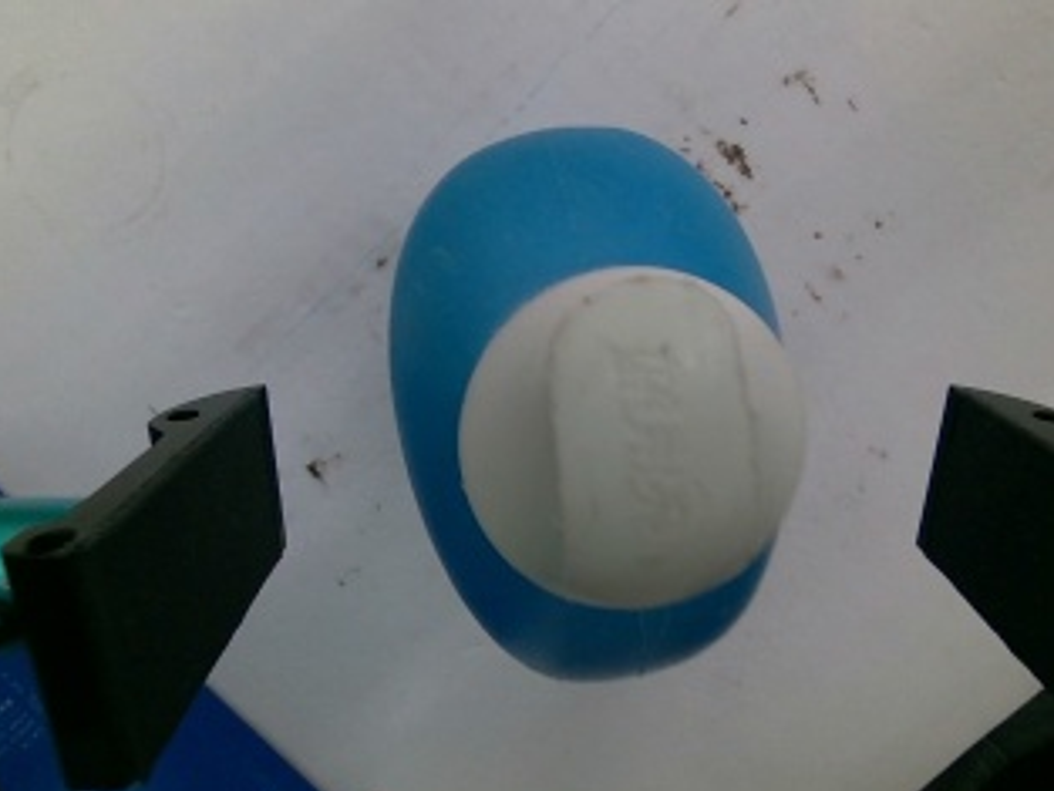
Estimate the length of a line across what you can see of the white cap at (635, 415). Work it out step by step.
Physical size: about 3.0 cm
Edges: (598, 604), (664, 271)
Size in the image = sqrt((664 - 598)^2 + (604 - 271)^2) = 339 px
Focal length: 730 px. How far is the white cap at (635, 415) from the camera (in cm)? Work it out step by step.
Distance = focal length * physical size / size in the image = 730 * 3.0 / 339 = 6.5 cm
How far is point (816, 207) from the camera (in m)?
0.252
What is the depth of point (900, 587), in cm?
27.7
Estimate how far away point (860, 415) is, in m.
0.265
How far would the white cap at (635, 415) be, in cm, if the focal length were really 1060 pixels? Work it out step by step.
Distance = focal length * physical size / size in the image = 1060 * 3.0 / 339 = 9.4 cm
